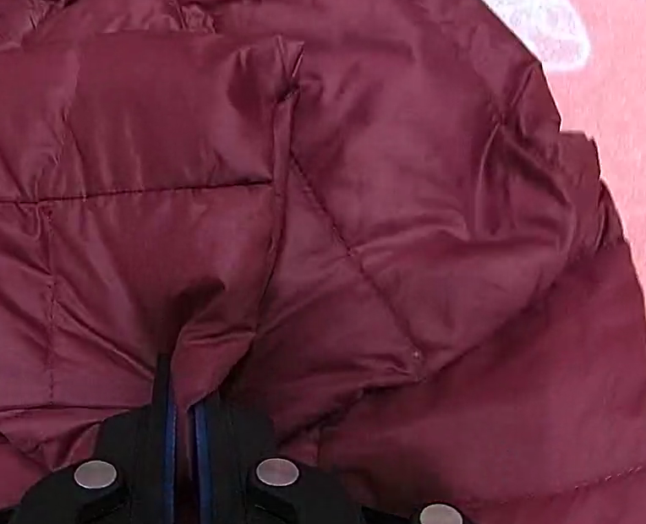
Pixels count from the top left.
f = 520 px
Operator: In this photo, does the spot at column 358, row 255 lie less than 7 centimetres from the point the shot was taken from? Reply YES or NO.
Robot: NO
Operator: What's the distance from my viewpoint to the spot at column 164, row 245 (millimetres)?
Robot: 113 millimetres
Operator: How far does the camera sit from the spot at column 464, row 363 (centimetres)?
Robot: 11.2 centimetres
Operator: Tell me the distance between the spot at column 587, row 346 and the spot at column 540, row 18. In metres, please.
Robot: 0.137 metres
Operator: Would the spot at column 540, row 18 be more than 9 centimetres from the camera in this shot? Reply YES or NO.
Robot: YES
